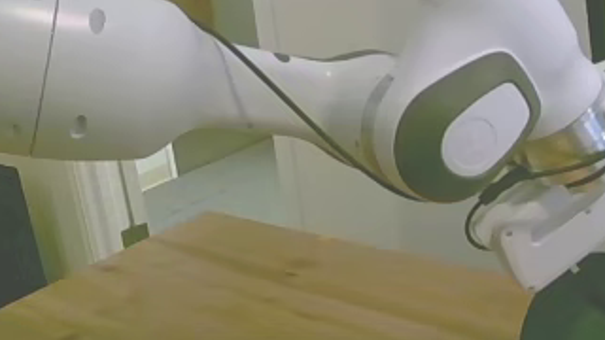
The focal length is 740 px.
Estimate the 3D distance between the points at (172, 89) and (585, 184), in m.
0.32
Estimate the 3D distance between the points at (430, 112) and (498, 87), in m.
0.05
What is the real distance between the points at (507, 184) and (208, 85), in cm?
23.9
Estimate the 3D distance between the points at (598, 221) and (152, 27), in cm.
37.8
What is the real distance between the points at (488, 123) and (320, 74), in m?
0.15
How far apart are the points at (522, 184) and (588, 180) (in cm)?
4.8
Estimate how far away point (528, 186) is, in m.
0.57
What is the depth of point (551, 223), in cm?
57.4
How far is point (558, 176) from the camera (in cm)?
54.5
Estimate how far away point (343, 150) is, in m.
0.57
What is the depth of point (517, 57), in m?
0.49
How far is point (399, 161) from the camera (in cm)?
48.1
